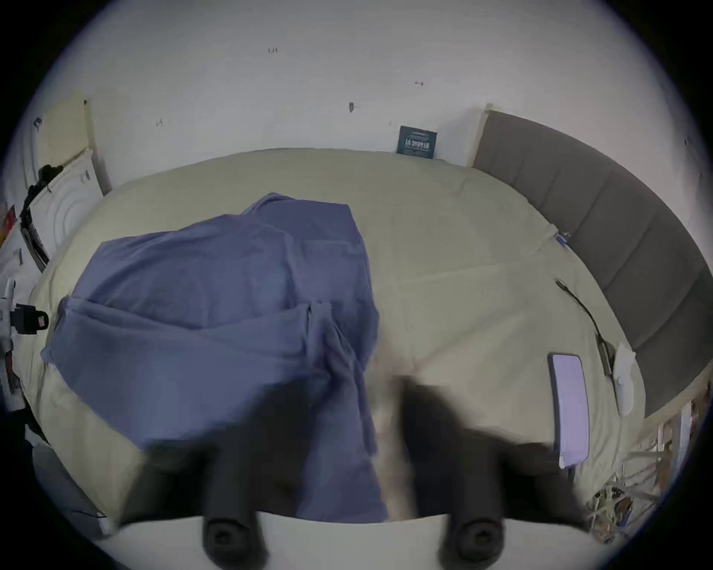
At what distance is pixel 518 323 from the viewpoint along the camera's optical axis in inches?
8.96

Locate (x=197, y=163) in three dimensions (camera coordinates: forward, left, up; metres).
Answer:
(0.683, 0.734, 0.561)

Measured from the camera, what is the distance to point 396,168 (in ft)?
1.886

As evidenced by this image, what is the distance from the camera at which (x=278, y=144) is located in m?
0.759

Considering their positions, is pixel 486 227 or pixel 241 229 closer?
pixel 241 229

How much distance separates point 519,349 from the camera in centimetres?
20.4

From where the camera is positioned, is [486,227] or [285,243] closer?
[285,243]

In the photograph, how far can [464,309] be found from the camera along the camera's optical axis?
237mm

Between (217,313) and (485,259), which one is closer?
(217,313)

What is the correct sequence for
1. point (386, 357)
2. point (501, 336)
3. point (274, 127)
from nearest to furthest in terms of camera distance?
point (386, 357) < point (501, 336) < point (274, 127)

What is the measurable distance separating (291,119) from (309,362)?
3.105 feet

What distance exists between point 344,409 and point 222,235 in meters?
0.282

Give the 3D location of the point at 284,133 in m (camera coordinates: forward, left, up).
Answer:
(0.726, 0.313, 0.660)

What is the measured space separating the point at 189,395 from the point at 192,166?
948 millimetres

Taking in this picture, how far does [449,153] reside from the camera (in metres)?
0.824

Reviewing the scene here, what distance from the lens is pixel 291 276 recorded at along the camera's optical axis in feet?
0.794

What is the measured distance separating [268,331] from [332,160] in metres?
0.591

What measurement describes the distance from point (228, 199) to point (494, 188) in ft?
2.448

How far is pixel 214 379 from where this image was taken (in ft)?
0.574

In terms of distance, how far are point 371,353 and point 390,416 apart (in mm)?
63

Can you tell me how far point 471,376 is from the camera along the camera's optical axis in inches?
7.25

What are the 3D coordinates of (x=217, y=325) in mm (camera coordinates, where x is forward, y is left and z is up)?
(222, 171, -50)

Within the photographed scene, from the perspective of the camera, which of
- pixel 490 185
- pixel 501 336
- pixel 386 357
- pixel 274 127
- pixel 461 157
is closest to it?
pixel 386 357
